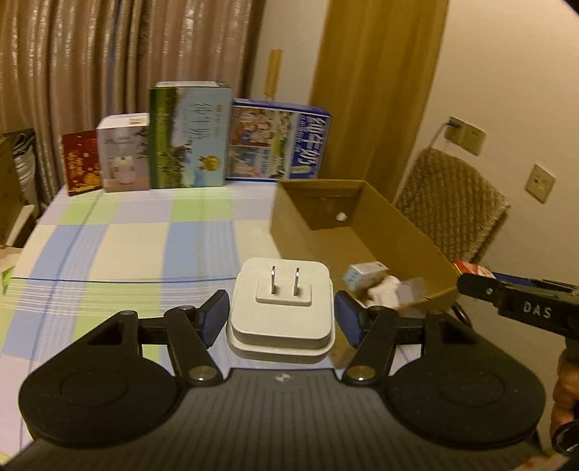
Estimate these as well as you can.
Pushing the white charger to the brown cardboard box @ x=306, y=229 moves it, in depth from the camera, farther
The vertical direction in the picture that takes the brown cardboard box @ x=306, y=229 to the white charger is down.
